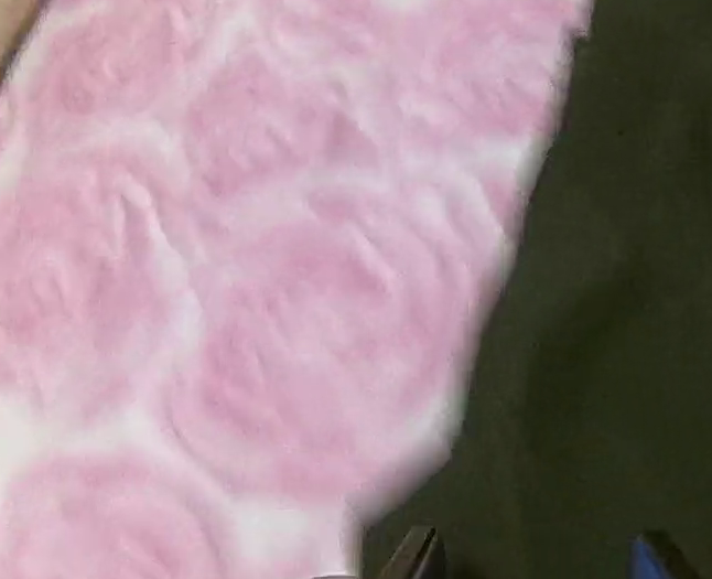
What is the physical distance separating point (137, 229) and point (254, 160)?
0.196ft

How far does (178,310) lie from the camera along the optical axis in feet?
1.060

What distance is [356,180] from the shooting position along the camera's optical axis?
31.3 cm

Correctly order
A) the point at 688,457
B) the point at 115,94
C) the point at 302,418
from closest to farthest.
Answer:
the point at 688,457
the point at 302,418
the point at 115,94

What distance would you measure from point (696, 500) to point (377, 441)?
10.6 centimetres

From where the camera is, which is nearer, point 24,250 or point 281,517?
point 281,517

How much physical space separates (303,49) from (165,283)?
118 millimetres

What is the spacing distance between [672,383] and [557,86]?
0.119 m

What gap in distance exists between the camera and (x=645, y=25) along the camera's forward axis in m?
0.266

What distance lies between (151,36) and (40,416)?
0.198m

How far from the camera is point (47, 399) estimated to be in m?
0.336

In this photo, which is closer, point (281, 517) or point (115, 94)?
point (281, 517)

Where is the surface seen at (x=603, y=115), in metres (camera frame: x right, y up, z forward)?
(0.079, 0.058, 0.258)

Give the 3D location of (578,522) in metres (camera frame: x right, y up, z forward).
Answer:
(0.057, -0.061, 0.206)

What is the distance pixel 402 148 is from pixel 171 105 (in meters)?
0.128

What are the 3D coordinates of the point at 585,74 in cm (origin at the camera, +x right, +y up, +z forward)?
(7.6, 7.5, 27.0)

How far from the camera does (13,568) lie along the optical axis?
0.310 m

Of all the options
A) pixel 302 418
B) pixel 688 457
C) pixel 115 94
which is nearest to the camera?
pixel 688 457

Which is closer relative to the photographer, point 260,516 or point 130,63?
point 260,516

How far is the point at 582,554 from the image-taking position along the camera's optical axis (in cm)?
20.2

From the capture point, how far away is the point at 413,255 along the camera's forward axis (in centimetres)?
28.8

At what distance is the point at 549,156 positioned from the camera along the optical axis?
0.870ft

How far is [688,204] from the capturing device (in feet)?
0.752
